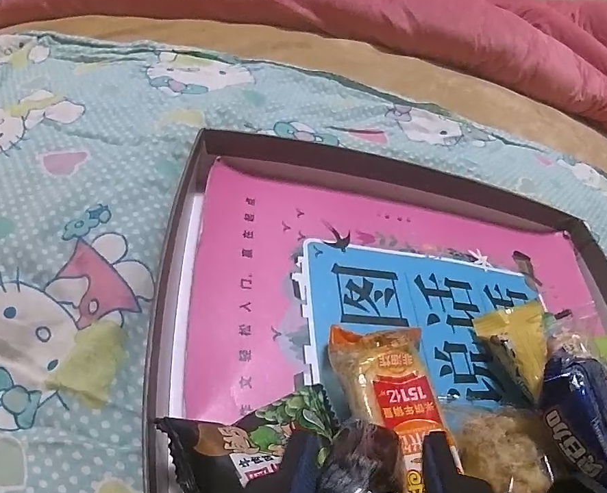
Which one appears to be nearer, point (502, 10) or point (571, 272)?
point (571, 272)

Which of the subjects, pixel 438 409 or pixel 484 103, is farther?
pixel 484 103

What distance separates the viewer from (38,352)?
0.16 m

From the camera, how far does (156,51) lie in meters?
0.36

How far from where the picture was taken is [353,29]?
1.645ft

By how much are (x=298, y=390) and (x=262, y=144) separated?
0.15 meters

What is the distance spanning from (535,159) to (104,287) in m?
0.43

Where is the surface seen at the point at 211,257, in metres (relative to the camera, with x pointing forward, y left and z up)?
(0.208, 0.046, -0.005)

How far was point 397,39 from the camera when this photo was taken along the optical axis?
52.0 cm

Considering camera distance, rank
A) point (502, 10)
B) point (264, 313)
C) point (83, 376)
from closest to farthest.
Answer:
point (83, 376) < point (264, 313) < point (502, 10)

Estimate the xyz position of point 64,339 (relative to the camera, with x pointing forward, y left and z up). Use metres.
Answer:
(0.166, 0.109, -0.035)

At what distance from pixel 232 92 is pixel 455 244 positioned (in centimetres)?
21.4

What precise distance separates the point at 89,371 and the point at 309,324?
10.4 cm

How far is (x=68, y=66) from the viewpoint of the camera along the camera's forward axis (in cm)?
32.4

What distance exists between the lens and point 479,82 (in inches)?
21.57

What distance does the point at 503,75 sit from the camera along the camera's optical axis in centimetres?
58.7

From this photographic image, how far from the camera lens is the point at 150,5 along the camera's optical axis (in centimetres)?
42.4

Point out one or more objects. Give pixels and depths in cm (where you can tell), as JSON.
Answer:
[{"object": "dark-rimmed tray", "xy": [176, 248], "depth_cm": 19.0}, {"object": "floss bun", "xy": [505, 454], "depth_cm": 13.7}, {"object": "small dark round foil-wrapped snack", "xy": [359, 478], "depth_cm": 10.8}, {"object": "Hello Kitty sheet", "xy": [5, 303]}, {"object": "orange packet", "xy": [392, 396], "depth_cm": 15.5}, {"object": "dark green packet", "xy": [231, 450], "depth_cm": 12.3}]
